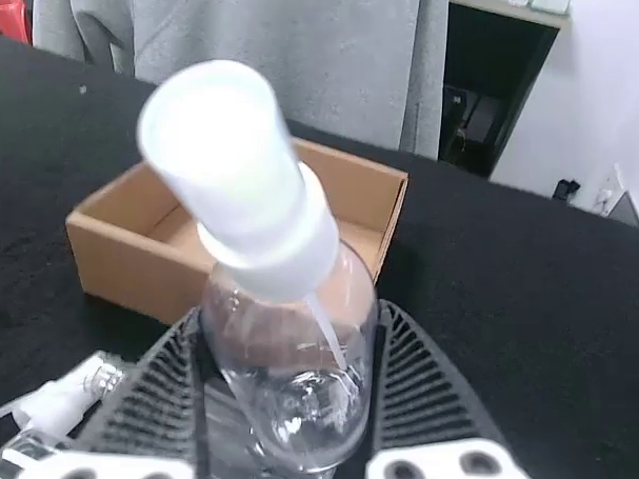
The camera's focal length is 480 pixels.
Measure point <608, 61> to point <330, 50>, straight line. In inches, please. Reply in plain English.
Best guess: 40.3 inches.
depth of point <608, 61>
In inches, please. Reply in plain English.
49.2 inches or so.
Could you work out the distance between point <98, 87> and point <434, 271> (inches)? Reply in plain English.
Just about 14.2 inches.
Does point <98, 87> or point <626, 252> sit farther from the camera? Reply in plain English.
That's point <98, 87>.
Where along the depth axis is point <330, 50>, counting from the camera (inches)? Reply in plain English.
The depth is 23.0 inches.
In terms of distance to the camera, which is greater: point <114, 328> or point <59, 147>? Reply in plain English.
I'd go with point <59, 147>.
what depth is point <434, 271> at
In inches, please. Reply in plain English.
Point <434, 271> sits about 12.9 inches away.
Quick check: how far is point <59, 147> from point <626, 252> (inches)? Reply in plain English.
Estimated: 17.8 inches.
